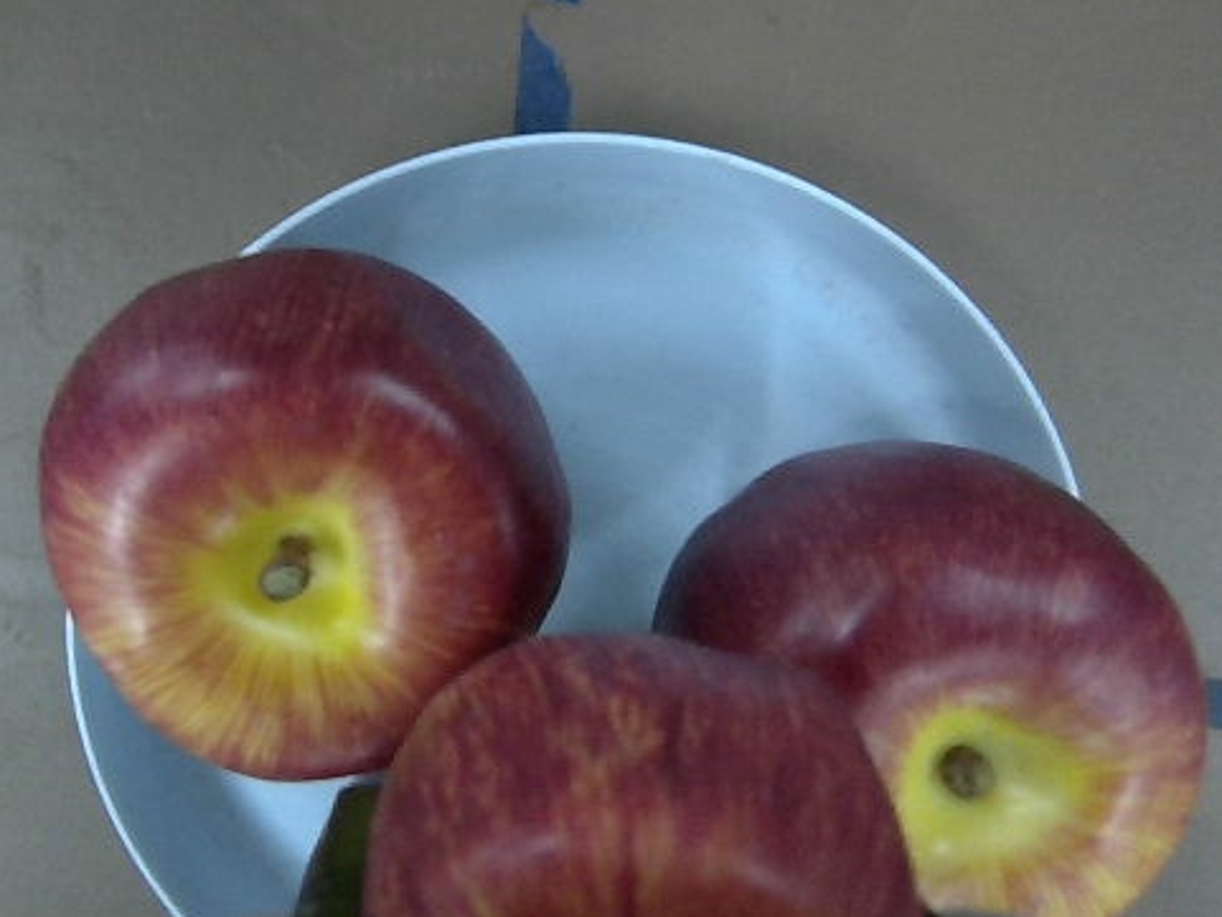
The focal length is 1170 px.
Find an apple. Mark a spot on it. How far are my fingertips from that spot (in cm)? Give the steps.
Where the fingertips would meet: pixel (580, 855), depth ≈ 16.0 cm
Apple: pixel (308, 496), depth ≈ 15.2 cm
Forward = object depth − fingertip depth = 15.2 − 16.0 = -0.8 cm
Right of the fingertips ≈ -3.6 cm
Down from the fingertips ≈ -4.9 cm
Distance = √(forward² + right² + down²) = √((-0.8)² + (-3.6)² + (-4.9)²) = 6.1 cm
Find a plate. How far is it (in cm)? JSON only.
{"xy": [707, 318], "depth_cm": 21.1}
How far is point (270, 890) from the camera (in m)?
0.230
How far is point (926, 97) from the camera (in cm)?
20.8
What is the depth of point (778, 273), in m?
0.206
